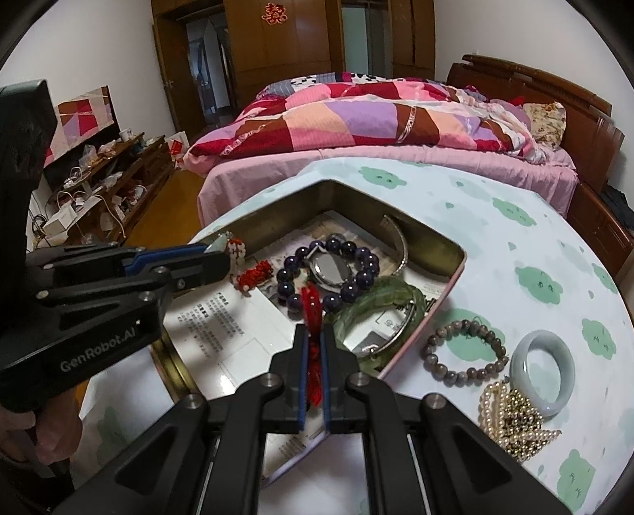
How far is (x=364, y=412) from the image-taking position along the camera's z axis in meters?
0.066

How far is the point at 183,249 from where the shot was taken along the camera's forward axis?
13.4 centimetres

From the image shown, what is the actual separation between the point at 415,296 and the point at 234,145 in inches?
31.56

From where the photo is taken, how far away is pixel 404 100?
34.99 inches

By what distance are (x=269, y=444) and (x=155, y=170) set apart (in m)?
2.200

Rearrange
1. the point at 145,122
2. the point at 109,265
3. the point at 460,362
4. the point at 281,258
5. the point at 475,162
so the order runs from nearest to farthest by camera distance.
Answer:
the point at 109,265 → the point at 460,362 → the point at 281,258 → the point at 475,162 → the point at 145,122

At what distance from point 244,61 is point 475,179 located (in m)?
3.198

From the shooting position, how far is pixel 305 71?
96.04 inches

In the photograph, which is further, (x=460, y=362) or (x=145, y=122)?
(x=145, y=122)

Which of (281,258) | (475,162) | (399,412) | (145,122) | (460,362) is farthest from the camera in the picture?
(145,122)

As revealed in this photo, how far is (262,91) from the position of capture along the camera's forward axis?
159.9 centimetres

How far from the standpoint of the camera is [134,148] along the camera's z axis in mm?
1411

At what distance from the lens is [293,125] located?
75.5cm

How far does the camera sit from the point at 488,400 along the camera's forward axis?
0.374ft

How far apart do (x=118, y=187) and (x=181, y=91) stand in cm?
230.7

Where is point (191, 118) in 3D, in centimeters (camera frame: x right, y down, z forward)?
(-180.9, -206.4, 287.3)

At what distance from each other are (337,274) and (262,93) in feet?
6.041

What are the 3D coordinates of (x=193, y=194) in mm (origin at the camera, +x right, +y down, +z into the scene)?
(-899, -470, 1610)

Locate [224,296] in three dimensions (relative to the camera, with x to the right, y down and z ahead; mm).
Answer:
(-72, 30, 183)

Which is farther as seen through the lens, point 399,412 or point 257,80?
point 257,80

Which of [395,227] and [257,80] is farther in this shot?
[257,80]

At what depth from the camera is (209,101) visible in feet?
10.919

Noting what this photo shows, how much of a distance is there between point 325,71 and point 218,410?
3386 mm
